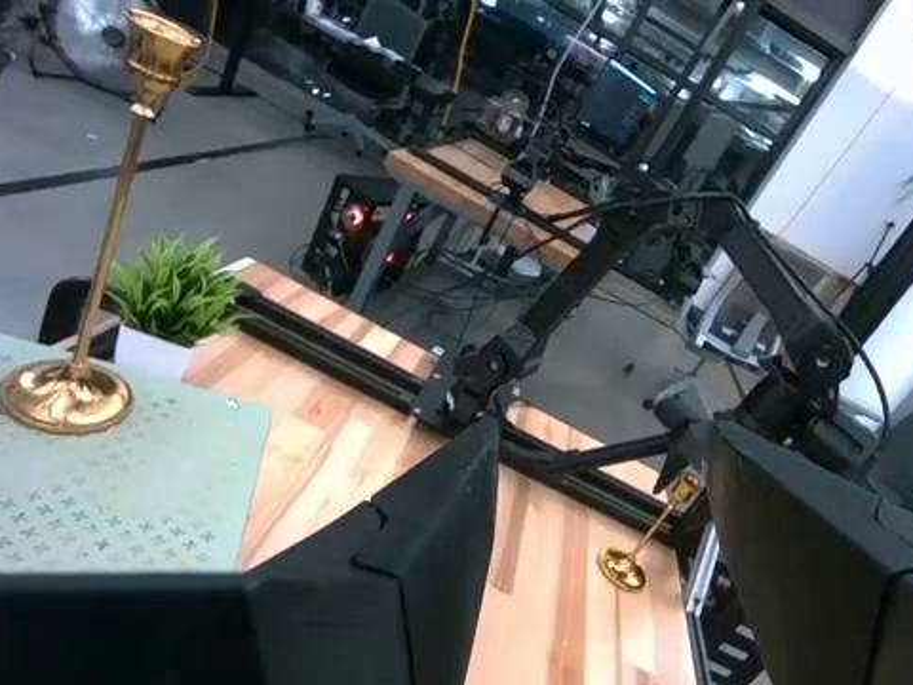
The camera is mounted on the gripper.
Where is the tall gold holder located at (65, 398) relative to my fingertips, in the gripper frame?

Left 308mm, down 101mm and forward 243mm

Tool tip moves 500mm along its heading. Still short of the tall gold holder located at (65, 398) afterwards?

Nope

